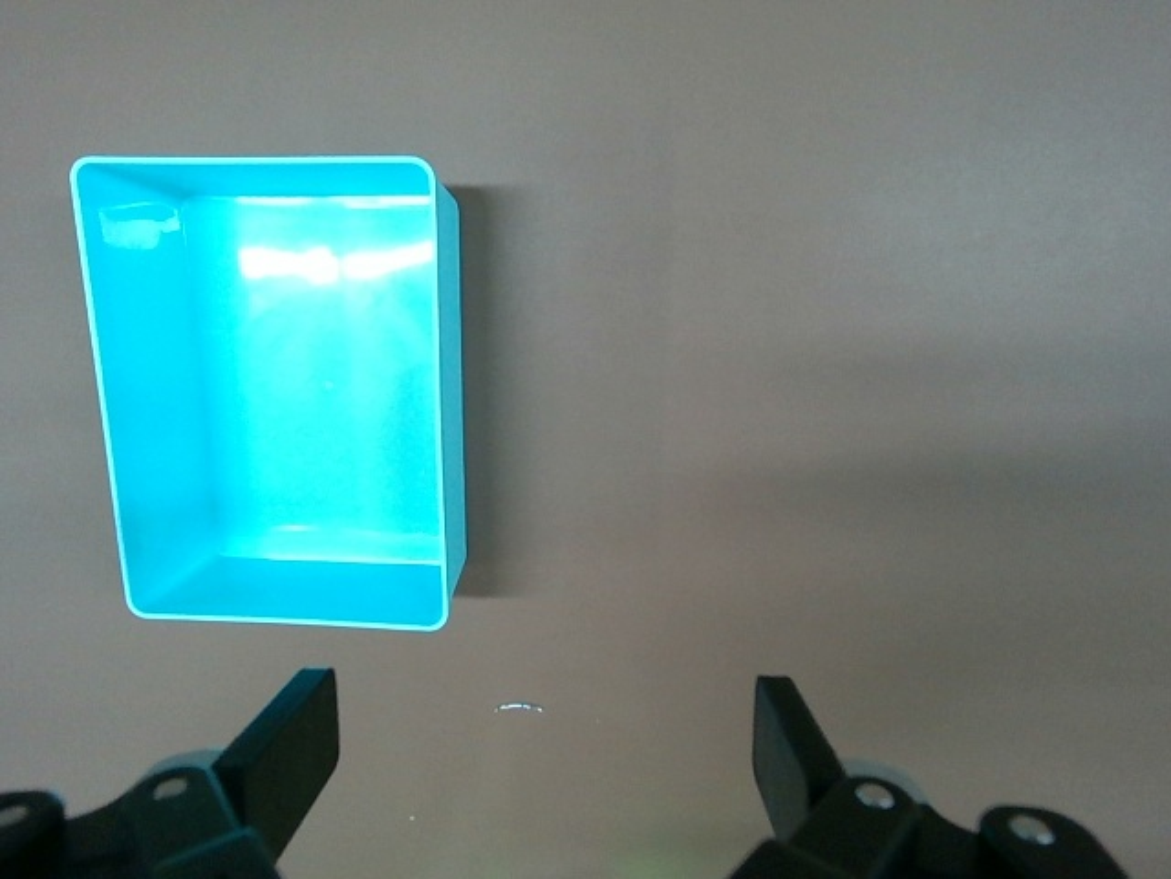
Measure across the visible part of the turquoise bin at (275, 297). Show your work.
Real size ≈ 24.7 cm
Edge pixels: (99, 397), (459, 389)
Size in the image = √((459 − 99)² + (397 − 389)²) = 360 px
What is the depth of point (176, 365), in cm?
55.6
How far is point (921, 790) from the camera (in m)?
0.625
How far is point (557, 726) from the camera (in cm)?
63.0
